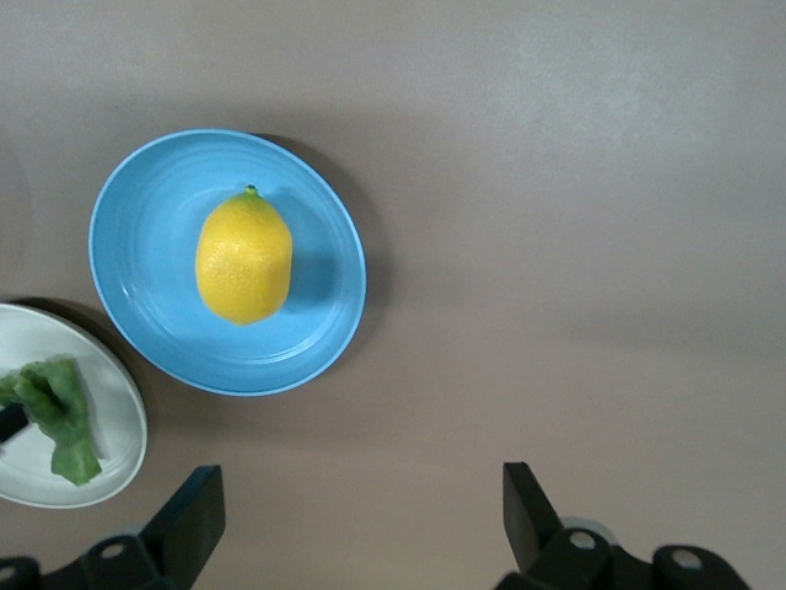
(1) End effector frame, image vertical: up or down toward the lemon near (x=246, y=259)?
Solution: Nudge it up.
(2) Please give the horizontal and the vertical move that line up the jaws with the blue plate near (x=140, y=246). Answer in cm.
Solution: Slide 17.2 centimeters to the left and 7.5 centimeters up.
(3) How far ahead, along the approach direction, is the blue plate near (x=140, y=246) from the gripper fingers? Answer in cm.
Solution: The blue plate near (x=140, y=246) is 18.9 centimeters ahead.
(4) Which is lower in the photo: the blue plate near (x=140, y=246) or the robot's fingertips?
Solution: The robot's fingertips are lower in the photo.
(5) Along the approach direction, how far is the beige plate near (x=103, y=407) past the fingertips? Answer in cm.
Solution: 22.8 centimeters in the pointing direction.
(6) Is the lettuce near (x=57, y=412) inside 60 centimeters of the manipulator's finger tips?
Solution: yes
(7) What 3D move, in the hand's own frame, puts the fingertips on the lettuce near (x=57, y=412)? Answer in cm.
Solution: In the end effector's own frame, reaching the lettuce near (x=57, y=412) takes a move of 26.5 centimeters to the left, 6.1 centimeters down and 22.0 centimeters forward.
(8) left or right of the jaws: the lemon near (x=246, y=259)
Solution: Left, judging by the image.
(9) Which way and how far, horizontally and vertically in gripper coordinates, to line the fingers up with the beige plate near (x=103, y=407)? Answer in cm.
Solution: The sideways and vertical offset from the gripper's axis to the beige plate near (x=103, y=407) is 23.2 centimeters to the left and 5.9 centimeters down.
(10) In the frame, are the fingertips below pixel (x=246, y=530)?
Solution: No.
